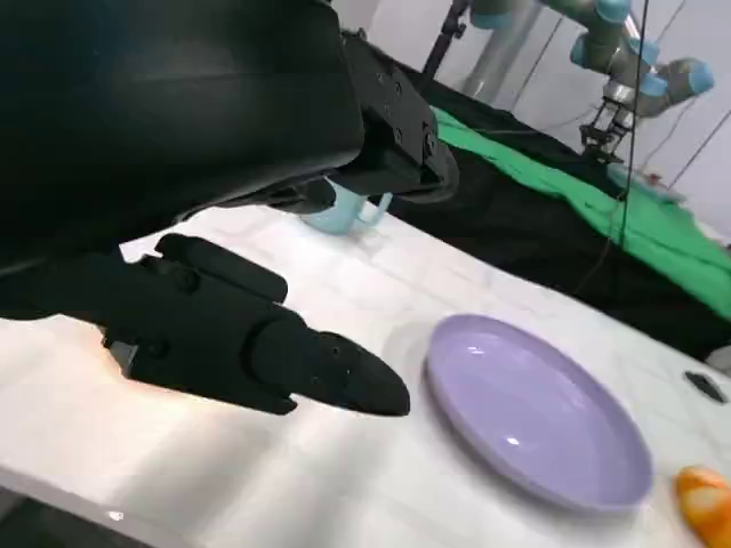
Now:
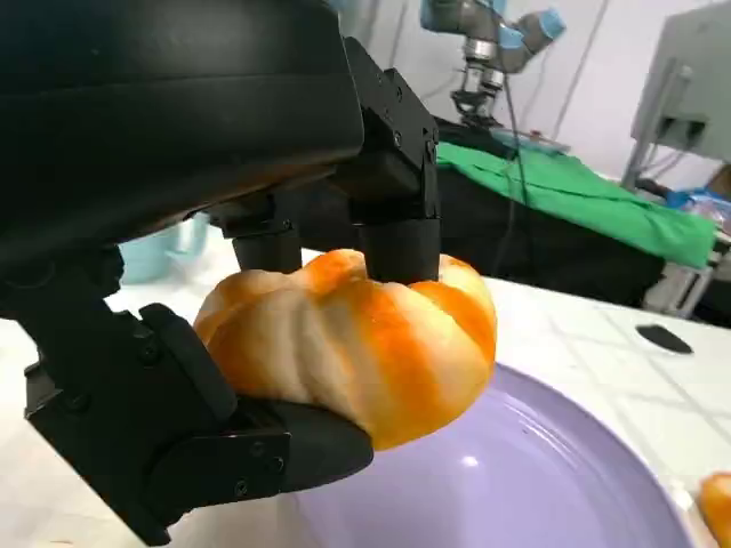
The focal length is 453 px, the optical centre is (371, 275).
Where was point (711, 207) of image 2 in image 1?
out of view
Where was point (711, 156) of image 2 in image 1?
out of view
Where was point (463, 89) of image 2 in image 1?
[593, 124]
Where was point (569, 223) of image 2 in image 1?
[655, 271]
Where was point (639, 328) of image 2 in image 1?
[686, 372]
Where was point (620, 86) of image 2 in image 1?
out of view
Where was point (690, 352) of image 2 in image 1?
[722, 402]
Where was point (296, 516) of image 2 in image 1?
[423, 391]
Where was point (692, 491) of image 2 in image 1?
[674, 475]
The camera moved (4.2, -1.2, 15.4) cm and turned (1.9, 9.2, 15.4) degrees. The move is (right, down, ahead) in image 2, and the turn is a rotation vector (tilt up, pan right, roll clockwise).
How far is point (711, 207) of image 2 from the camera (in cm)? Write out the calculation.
Match in image 1: out of view, so can't triangulate
Depth by eye ≈ 95.5 cm
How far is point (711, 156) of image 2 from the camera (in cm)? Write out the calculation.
Match in image 1: out of view, so can't triangulate
Depth by eye ≈ 104.7 cm
